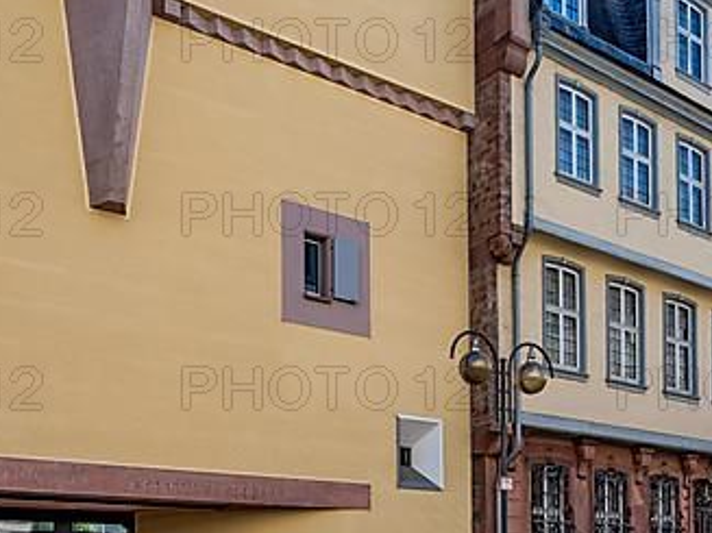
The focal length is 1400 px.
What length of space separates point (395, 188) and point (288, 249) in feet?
9.11

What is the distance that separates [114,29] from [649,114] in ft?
42.7

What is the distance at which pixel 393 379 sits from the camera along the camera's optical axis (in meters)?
21.4

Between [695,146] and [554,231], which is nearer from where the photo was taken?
[554,231]

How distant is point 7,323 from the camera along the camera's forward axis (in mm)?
16330

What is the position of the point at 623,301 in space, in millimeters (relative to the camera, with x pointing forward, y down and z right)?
(26307, 656, 5042)

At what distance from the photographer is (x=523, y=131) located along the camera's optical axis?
2345 cm

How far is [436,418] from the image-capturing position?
2202 centimetres

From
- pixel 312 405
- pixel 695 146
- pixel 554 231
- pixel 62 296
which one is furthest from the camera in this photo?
pixel 695 146

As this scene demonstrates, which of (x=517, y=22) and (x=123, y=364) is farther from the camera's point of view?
(x=517, y=22)

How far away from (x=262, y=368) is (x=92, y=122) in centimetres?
417

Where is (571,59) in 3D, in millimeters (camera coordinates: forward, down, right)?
(24788, -3662, 3816)

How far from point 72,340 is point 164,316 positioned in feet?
4.77

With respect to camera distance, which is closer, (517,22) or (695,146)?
(517,22)

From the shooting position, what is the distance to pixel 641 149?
26.8 metres

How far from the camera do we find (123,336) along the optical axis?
17.6 meters

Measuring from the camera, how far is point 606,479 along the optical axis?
84.1ft

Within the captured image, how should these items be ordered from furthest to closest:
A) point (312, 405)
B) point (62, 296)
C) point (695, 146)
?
point (695, 146)
point (312, 405)
point (62, 296)

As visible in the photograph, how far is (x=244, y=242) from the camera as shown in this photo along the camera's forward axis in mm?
19270

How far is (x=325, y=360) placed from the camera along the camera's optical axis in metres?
20.2

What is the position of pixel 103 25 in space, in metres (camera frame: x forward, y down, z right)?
(17.36, -2.97, -3.10)

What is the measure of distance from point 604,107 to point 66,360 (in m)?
12.6

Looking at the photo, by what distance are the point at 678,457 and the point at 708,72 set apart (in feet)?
26.4
